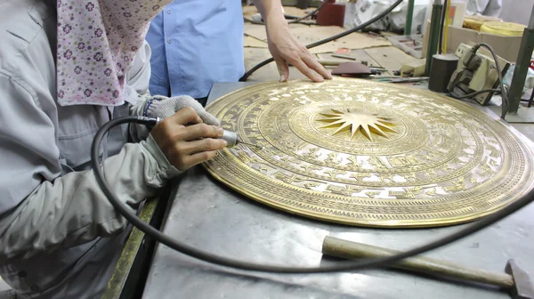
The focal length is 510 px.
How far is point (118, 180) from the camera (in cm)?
81.4
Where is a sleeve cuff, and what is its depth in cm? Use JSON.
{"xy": [160, 159], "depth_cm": 84.1}
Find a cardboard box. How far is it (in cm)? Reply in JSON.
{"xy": [477, 37], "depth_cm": 154.0}
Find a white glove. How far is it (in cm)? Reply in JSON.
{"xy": [165, 111], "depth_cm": 102.6}
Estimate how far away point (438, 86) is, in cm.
126.3
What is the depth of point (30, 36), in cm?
79.1
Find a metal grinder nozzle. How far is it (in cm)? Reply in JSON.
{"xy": [234, 140], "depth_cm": 91.3}
